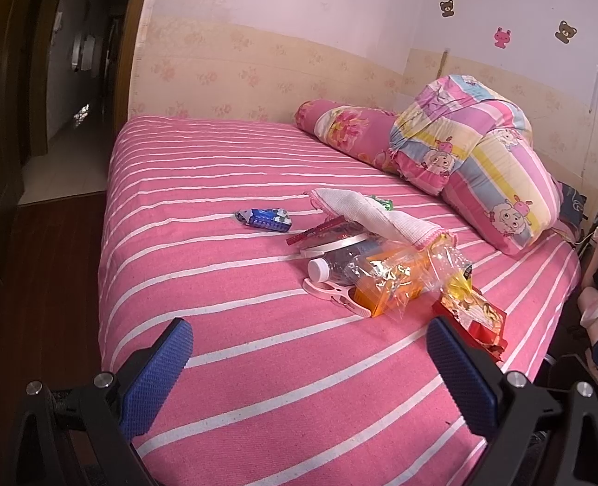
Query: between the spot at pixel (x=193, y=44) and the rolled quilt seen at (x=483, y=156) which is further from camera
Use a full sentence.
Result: In this photo, of the spot at pixel (x=193, y=44) and the rolled quilt seen at (x=483, y=156), the more distant one is the spot at pixel (x=193, y=44).
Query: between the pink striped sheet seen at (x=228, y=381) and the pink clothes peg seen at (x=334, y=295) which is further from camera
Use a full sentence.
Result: In this photo, of the pink striped sheet seen at (x=228, y=381) and the pink clothes peg seen at (x=334, y=295), the more distant one is the pink clothes peg.
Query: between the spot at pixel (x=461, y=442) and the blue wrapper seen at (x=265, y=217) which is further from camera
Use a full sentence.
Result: In this photo, of the spot at pixel (x=461, y=442) and the blue wrapper seen at (x=265, y=217), the more distant one is the blue wrapper seen at (x=265, y=217).
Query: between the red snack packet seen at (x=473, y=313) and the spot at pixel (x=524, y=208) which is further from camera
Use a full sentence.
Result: In this photo, of the red snack packet seen at (x=473, y=313) and the spot at pixel (x=524, y=208), the more distant one is the spot at pixel (x=524, y=208).
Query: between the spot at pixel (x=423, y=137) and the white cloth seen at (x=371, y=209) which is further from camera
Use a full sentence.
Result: In this photo, of the spot at pixel (x=423, y=137) and the white cloth seen at (x=371, y=209), the more distant one is the spot at pixel (x=423, y=137).
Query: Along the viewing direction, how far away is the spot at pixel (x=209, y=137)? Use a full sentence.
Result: The distance between the lens and the spot at pixel (x=209, y=137) is 93.2 cm.
